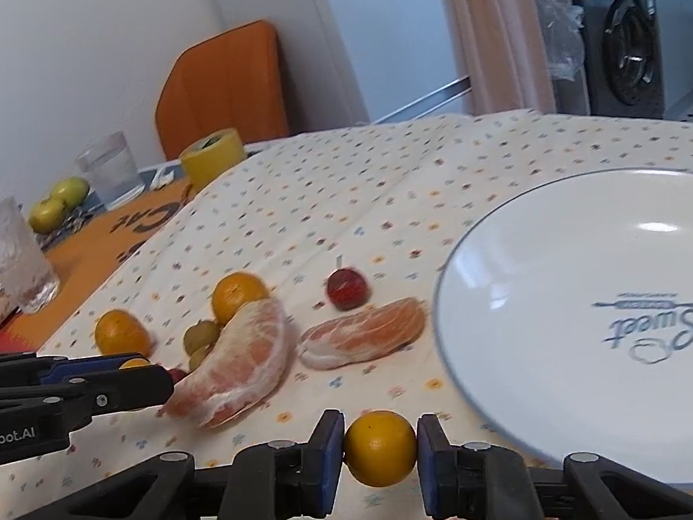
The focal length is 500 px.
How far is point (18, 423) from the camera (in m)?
0.136
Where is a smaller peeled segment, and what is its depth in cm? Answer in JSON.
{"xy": [367, 335], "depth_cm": 25.7}
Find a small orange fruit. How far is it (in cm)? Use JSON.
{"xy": [234, 289], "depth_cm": 30.5}
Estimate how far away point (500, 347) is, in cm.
22.8
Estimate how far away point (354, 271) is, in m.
0.304
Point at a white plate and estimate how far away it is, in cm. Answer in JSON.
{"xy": [670, 325], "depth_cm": 21.5}
